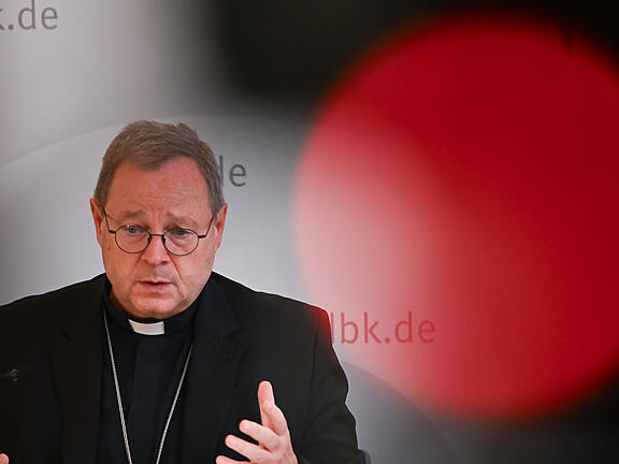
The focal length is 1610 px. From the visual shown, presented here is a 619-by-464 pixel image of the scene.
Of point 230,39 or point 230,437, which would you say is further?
point 230,39

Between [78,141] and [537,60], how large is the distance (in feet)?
5.03

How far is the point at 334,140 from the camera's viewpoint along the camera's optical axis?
5.25 meters

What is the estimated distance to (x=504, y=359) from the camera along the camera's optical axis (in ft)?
17.5

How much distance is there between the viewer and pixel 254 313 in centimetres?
491

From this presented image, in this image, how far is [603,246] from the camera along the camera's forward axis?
5.39m

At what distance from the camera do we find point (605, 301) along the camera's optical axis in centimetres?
543

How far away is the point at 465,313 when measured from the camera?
5.32m

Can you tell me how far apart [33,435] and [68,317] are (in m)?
0.39

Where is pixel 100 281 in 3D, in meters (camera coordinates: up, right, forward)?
(-0.15, -0.63, 4.88)

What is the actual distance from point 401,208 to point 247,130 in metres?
0.56

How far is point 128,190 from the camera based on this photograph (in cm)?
451

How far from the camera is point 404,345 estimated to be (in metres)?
5.31

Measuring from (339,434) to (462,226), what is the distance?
98cm

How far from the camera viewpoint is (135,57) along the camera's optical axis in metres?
5.20

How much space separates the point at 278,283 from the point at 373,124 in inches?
23.8

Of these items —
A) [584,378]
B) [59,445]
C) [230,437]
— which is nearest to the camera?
[230,437]

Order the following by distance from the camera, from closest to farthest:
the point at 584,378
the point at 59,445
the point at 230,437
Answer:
the point at 230,437
the point at 59,445
the point at 584,378

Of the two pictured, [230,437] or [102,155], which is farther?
[102,155]

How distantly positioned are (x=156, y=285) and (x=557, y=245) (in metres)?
1.55

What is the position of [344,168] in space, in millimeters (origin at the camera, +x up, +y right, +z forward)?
(208, 114, 5263)

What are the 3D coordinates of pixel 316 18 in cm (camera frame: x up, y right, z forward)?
(69, 2, 525)

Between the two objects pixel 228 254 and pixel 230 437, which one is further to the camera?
pixel 228 254
